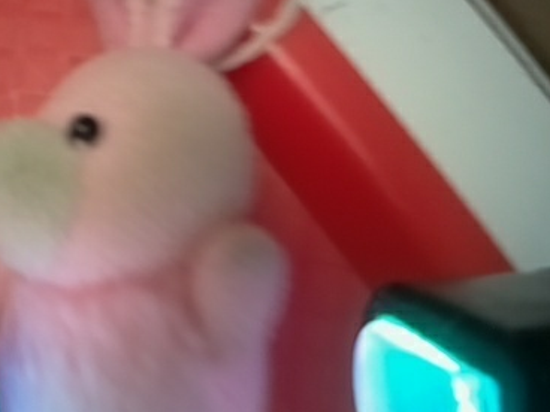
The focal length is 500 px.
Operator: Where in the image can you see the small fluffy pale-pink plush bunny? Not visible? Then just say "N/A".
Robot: (123, 254)
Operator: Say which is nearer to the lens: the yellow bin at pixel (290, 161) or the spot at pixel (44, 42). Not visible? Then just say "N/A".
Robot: N/A
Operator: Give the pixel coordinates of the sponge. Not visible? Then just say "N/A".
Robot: N/A
